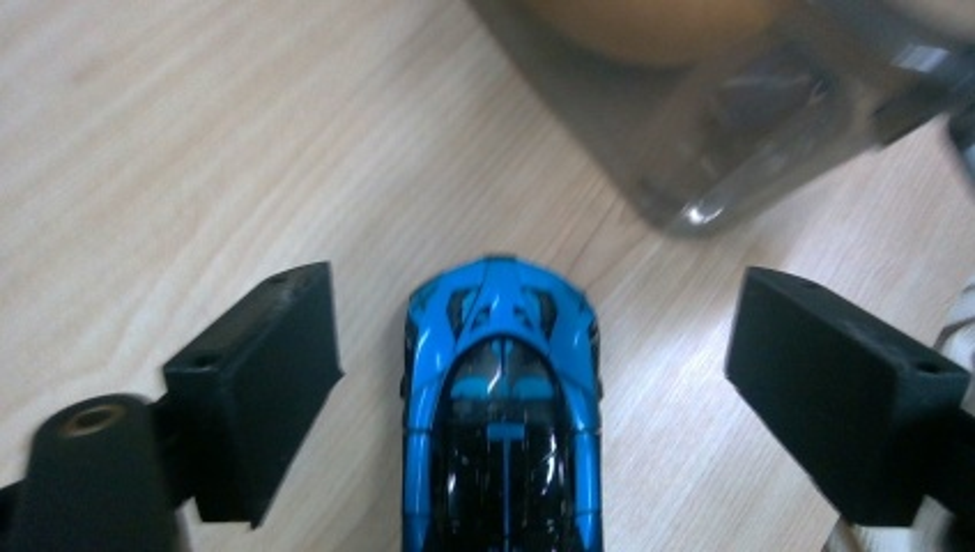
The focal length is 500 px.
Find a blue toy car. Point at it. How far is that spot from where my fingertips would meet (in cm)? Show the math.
Where the fingertips would meet: pixel (530, 309), depth ≈ 11.4 cm
Blue toy car: pixel (500, 385), depth ≈ 16.4 cm
Ahead = object depth − fingertip depth = 16.4 − 11.4 = 5.0 cm
Right of the fingertips ≈ -0.5 cm
Down from the fingertips ≈ 2.8 cm
Straight-line distance = √(ahead² + right² + down²) = √(5.0² + (-0.5)² + 2.8²) = 5.8 cm
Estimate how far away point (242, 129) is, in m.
0.213
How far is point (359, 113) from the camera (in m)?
0.217
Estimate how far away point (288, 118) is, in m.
0.215
